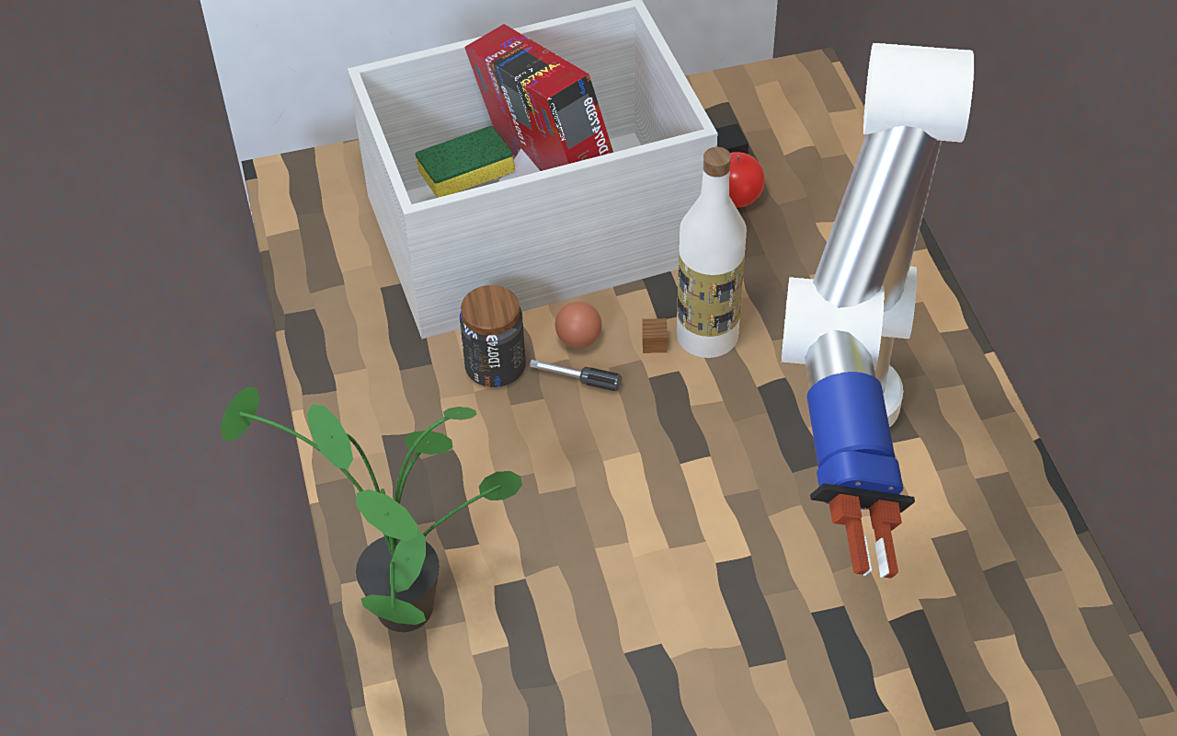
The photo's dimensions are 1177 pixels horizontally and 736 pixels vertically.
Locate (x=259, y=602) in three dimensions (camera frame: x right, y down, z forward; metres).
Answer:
(-0.499, 0.355, 2.679)

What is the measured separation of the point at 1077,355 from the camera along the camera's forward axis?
2953 millimetres

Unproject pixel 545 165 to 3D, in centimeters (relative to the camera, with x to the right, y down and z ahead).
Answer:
(-5.2, -24.8, 215.7)

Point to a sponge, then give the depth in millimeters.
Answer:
(465, 162), 2157 millimeters

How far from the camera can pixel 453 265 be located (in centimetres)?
208.4

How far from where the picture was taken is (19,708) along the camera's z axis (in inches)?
101.29

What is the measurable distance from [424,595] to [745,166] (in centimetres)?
73.9

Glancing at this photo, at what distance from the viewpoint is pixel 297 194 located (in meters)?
2.323

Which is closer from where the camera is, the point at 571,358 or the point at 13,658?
the point at 571,358

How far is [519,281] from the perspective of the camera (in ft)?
7.037

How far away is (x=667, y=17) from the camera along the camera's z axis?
2.701 meters

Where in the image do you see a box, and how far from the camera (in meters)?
(538,99), 2.053 meters

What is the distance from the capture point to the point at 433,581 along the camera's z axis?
1.853 meters

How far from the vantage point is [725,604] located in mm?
1921

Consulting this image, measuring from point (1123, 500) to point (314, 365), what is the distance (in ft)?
4.411

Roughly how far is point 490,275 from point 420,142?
249 millimetres

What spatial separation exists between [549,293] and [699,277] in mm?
232

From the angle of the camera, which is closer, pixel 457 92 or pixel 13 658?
pixel 457 92

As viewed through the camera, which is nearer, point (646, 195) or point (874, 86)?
point (874, 86)
